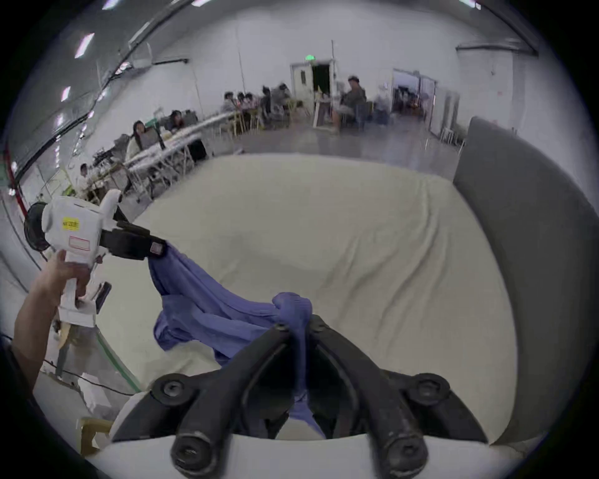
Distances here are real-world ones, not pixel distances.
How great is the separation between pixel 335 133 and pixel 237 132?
2.678 meters

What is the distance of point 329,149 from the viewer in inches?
102.98

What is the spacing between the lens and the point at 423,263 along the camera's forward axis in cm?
47.8

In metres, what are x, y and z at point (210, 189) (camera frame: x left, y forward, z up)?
(0.507, 0.904, 0.286)

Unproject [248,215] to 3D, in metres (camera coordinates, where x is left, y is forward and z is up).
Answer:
(0.206, 0.700, 0.099)

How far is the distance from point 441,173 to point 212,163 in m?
3.077

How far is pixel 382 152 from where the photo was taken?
2.554 metres

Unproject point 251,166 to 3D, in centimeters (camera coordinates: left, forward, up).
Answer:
(31.3, 107.1, 48.1)

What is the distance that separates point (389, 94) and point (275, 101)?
151.51 inches

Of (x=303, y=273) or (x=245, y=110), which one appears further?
(x=245, y=110)

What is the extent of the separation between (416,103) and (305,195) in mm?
7435

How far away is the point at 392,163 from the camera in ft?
7.310

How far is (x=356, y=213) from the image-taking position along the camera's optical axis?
0.664 metres

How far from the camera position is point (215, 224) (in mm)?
681

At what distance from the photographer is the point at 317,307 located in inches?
16.74

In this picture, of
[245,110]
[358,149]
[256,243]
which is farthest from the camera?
[245,110]

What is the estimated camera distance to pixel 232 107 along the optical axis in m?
3.384

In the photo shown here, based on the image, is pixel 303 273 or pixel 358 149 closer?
pixel 303 273

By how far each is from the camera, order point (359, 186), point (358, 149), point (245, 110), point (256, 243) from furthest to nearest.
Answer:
1. point (245, 110)
2. point (358, 149)
3. point (359, 186)
4. point (256, 243)

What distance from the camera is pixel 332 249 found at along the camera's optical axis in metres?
0.551

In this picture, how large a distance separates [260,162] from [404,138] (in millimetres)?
4133

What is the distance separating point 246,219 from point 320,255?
337 mm

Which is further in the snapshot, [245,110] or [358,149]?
[245,110]
